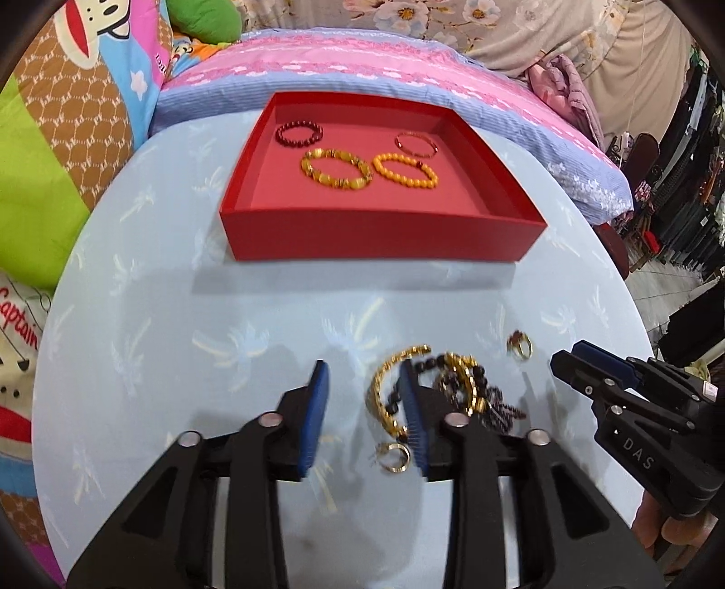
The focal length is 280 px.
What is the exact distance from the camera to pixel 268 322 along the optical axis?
170 mm

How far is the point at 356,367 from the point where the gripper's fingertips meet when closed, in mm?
35

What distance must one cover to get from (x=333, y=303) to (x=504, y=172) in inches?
8.25

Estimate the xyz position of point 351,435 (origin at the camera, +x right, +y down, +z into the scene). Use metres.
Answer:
(-0.006, 0.079, 0.142)

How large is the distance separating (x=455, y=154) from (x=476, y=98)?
0.284 m

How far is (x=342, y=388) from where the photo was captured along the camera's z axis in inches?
6.13

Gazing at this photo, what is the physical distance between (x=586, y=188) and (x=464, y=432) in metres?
0.734

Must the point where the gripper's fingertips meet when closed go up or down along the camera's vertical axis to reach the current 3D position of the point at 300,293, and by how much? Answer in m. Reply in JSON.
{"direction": "up", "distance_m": 0.035}

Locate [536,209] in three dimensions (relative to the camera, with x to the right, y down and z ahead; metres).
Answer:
(0.148, -0.072, 0.195)

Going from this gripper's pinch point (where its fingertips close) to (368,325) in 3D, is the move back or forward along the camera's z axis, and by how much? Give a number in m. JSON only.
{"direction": "forward", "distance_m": 0.049}

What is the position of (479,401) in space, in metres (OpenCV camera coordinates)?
(0.069, 0.063, 0.146)

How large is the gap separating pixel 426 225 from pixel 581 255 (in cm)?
24.2

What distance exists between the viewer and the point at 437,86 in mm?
429

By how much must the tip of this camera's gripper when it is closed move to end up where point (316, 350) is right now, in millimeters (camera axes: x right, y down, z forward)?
(-27, -1, 35)

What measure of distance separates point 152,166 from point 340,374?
33.2 centimetres

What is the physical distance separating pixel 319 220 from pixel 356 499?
16.3 centimetres

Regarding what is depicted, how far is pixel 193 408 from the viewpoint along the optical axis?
0.133m

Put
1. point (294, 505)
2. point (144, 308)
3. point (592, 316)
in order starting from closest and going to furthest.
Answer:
point (294, 505) < point (144, 308) < point (592, 316)

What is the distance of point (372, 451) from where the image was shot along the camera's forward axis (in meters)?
0.138

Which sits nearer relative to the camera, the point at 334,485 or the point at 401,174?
the point at 334,485

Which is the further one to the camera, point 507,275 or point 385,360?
point 507,275

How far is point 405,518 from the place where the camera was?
0.385ft

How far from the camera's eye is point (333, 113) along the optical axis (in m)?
0.307

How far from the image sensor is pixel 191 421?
0.129 metres

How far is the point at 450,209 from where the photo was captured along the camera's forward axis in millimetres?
252

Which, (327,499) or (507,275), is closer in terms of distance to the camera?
(327,499)

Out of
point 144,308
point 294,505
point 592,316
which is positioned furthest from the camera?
point 592,316
